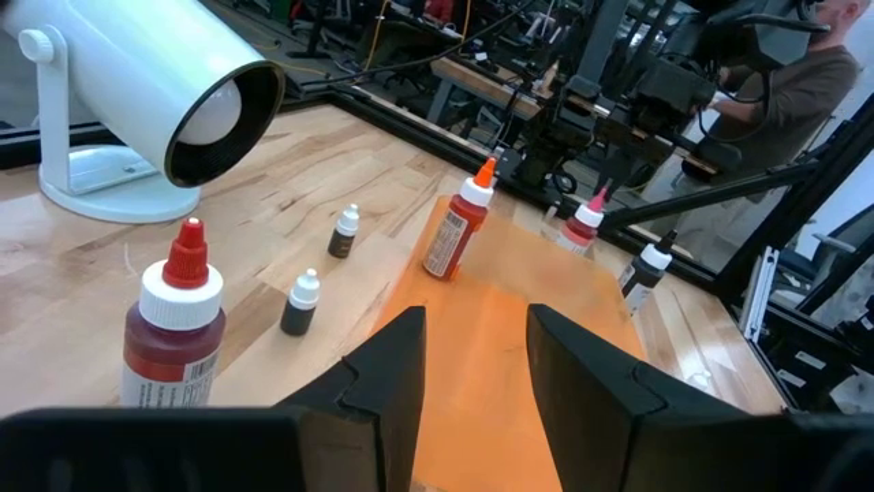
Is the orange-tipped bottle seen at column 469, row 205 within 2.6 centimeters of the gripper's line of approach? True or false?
False
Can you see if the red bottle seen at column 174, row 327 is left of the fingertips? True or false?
True
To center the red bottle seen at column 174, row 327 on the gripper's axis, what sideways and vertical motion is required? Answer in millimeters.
Left by 108 millimeters and down by 26 millimeters
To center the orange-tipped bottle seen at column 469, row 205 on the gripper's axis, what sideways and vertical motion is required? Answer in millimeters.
Right by 14 millimeters and down by 40 millimeters
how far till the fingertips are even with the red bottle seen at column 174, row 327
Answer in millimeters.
46 millimeters
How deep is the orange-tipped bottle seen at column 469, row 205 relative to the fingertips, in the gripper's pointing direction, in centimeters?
28.1 centimeters
